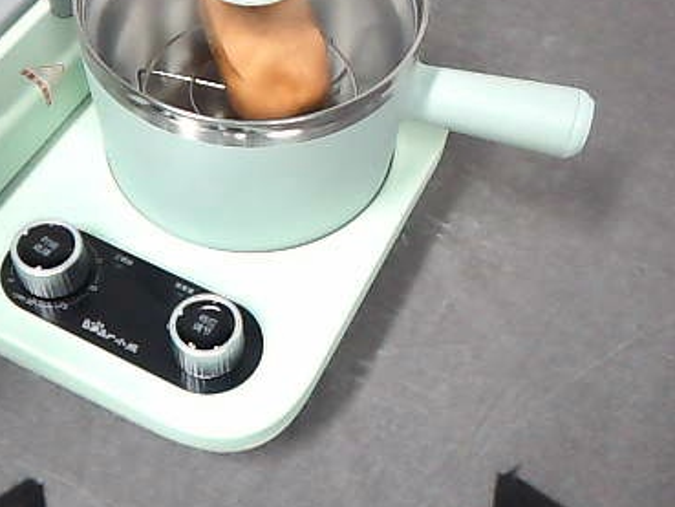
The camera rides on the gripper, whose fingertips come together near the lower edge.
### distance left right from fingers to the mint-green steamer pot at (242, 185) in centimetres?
left 1.1 centimetres

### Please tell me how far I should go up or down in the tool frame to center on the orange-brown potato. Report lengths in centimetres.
up 4.8 centimetres

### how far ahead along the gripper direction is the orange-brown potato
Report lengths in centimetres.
around 27.7 centimetres

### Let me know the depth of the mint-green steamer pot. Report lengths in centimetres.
around 36.1 centimetres

